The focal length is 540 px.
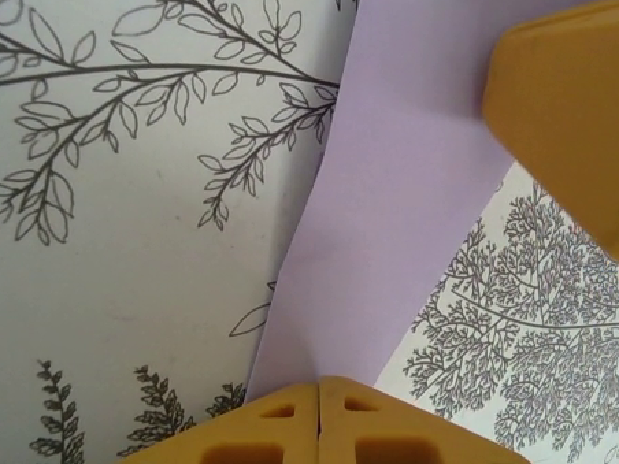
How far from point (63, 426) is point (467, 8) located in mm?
90

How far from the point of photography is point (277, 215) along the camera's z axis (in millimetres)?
85

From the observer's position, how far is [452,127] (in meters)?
0.098

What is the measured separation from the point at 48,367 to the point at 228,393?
0.028m

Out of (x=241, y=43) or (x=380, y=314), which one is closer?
(x=241, y=43)

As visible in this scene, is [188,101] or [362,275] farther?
[362,275]

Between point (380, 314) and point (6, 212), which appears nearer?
point (6, 212)

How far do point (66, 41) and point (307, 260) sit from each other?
0.047 meters

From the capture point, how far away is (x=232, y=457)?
0.241 feet

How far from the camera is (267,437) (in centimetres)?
7.3

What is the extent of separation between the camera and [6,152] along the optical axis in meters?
0.061

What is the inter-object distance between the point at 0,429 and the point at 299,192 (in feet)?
0.169

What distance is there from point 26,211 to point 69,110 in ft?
0.043

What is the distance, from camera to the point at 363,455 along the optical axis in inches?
2.87

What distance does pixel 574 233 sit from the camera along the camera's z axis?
0.143 meters

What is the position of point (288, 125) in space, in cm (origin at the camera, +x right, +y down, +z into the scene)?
(-0.3, -1.7, 8.3)

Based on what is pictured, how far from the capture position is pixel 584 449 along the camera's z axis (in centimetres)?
17.3

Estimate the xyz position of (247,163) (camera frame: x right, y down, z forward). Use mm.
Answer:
(-9, -10, 80)

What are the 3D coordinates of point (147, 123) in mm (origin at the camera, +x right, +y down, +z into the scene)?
(-21, -14, 70)

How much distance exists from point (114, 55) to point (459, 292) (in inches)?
3.30

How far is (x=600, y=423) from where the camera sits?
0.579 ft
